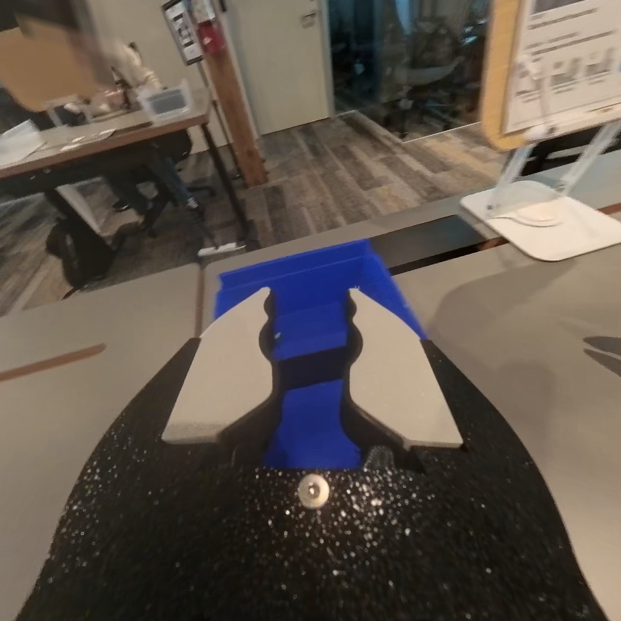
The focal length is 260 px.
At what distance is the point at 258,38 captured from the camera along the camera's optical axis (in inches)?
104.42

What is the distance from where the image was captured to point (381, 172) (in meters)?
2.153

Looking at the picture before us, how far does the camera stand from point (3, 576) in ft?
0.849

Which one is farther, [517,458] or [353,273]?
[353,273]

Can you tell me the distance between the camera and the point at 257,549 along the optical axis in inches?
1.68

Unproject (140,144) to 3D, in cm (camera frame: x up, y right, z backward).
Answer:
(82.6, -84.7, -129.9)

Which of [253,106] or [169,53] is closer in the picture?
[169,53]

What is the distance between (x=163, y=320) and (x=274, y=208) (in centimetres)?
181.7

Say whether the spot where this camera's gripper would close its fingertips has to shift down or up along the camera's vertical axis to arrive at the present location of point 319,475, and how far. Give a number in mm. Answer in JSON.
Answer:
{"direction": "down", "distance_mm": 42}

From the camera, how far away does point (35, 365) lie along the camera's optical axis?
43.0 centimetres

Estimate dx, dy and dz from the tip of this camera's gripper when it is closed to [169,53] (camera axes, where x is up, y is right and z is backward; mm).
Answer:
(2548, -1402, -2448)

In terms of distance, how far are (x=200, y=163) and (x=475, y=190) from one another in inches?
128.43

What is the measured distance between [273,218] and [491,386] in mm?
1907

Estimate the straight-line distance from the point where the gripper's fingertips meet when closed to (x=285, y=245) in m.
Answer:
0.430

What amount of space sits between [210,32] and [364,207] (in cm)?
139.3

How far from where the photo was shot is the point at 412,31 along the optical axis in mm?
2563

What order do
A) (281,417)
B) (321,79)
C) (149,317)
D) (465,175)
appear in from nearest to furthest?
(281,417) → (149,317) → (465,175) → (321,79)

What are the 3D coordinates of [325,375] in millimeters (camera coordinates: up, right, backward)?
(-81, 18, -324)

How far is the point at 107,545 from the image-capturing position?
44 mm

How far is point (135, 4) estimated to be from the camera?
7.639 ft

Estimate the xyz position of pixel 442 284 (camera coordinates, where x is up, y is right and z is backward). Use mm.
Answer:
(41, 210, -415)

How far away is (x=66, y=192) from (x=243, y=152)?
1.262m

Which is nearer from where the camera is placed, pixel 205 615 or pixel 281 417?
pixel 205 615

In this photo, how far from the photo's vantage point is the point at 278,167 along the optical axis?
254.9cm

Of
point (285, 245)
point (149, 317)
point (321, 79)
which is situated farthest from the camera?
point (321, 79)

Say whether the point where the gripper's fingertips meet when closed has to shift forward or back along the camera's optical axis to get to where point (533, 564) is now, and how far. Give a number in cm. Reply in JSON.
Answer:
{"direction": "back", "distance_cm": 10.1}

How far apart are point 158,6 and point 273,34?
104.3 cm
